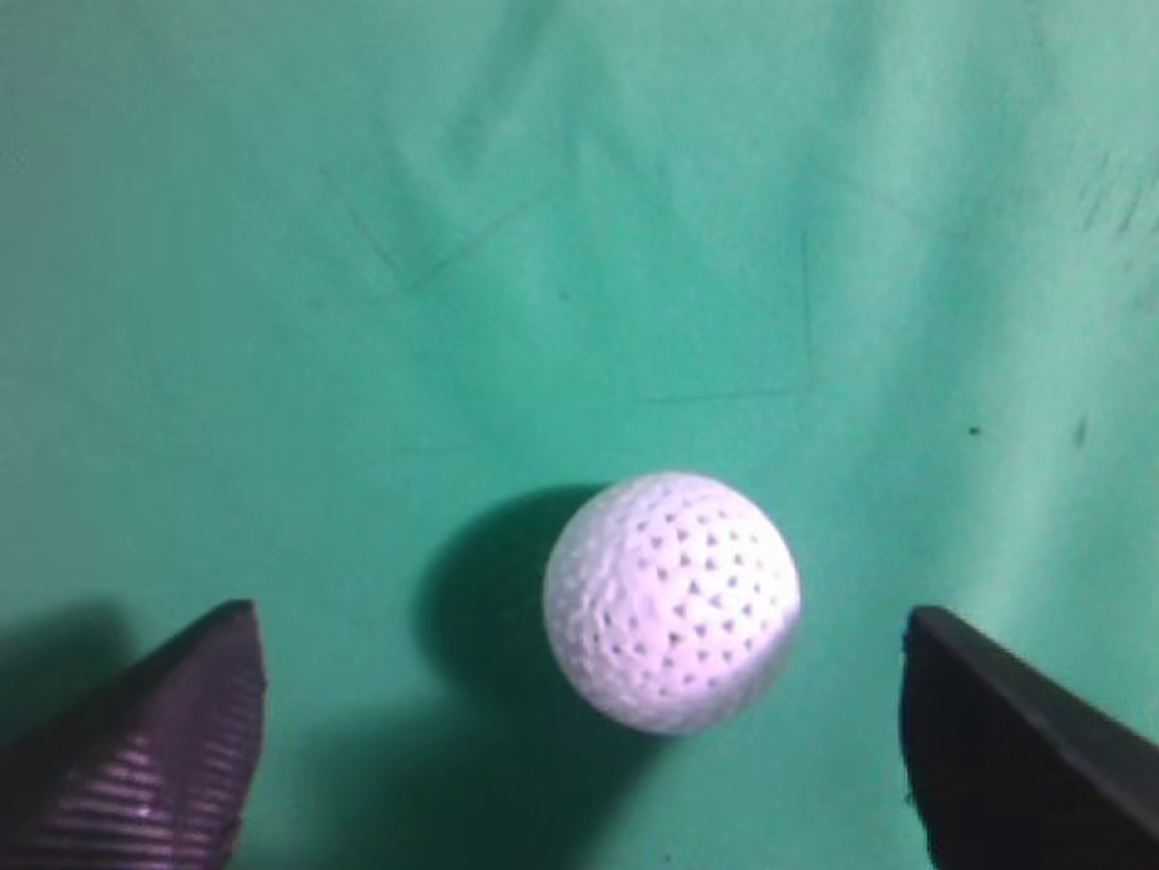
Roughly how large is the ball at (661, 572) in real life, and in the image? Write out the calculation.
Actual size ~ 3.7 cm
Opposite edges: (630, 479), (712, 723)
Size in pixels = sqrt((712 - 630)**2 + (723 - 479)**2) = 257 px
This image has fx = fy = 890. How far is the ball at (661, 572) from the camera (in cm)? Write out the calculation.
Distance from the camera = focal length * actual size / size in pixels = 890 * 3.7 / 257 = 12.8 cm
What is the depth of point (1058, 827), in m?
0.069
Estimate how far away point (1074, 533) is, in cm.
16.5
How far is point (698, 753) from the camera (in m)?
0.161
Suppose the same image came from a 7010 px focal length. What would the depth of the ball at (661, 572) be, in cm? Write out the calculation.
Distance from the camera = focal length * actual size / size in pixels = 7010 * 3.7 / 257 = 100.9 cm
